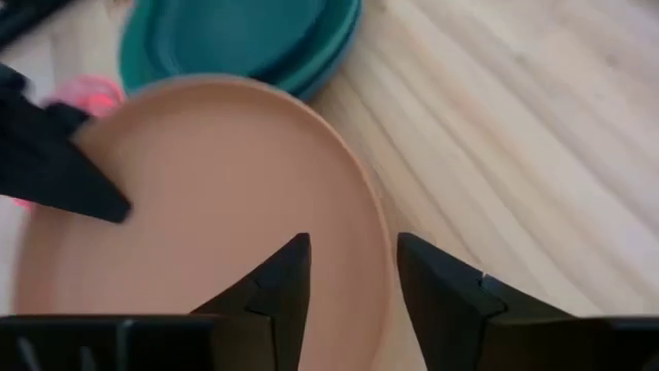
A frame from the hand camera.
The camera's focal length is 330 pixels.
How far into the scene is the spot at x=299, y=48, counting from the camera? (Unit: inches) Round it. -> About 11 inches.
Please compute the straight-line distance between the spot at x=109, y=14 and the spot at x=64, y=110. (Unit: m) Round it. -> Roughly 0.33 metres in a straight line.
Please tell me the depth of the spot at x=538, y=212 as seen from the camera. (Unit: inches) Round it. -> About 8 inches.
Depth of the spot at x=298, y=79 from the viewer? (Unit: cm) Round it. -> The camera is 27 centimetres from the spot at x=298, y=79.
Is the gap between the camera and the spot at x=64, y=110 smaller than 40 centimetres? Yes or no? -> Yes
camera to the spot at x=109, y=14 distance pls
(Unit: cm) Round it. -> That's 43 centimetres.
